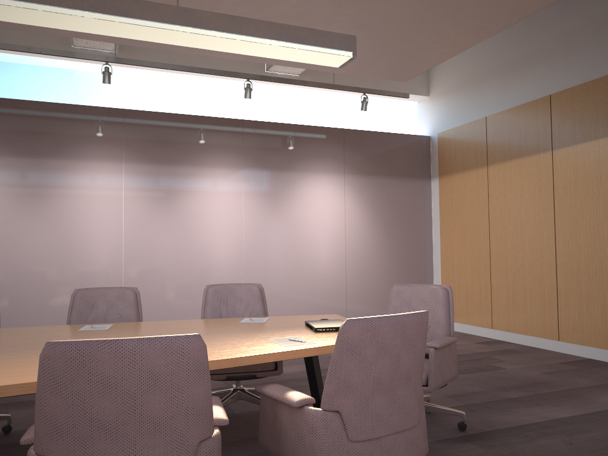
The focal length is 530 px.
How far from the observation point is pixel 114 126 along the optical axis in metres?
6.59

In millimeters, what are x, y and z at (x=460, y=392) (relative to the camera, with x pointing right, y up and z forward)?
(1325, -1390, 4459)

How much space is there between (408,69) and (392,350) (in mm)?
4133

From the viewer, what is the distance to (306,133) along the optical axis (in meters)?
7.61

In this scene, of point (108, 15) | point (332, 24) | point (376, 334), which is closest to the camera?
point (376, 334)

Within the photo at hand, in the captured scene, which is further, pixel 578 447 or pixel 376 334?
pixel 578 447

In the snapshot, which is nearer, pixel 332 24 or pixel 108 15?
pixel 108 15

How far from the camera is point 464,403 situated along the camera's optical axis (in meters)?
4.13

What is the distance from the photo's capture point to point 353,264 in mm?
7806

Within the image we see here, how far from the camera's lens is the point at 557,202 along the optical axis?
6.17 metres

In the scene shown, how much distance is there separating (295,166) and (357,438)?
578 centimetres

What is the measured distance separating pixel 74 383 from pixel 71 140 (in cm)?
552

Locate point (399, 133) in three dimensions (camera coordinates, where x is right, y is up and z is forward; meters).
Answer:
(1.49, 1.47, 8.22)

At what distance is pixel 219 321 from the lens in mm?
3472

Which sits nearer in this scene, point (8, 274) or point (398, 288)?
point (398, 288)

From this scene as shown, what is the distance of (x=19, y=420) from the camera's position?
3849 millimetres

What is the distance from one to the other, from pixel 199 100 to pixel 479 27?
4123 millimetres

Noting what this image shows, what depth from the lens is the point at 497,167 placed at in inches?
278

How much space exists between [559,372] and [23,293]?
19.2 ft

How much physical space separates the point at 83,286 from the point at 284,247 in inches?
104

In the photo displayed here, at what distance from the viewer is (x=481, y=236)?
734cm

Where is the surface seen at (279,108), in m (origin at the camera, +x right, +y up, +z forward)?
(-0.37, 1.78, 7.82)

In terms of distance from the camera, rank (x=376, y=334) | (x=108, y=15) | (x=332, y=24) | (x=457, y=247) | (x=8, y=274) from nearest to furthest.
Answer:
(x=376, y=334) < (x=108, y=15) < (x=332, y=24) < (x=8, y=274) < (x=457, y=247)
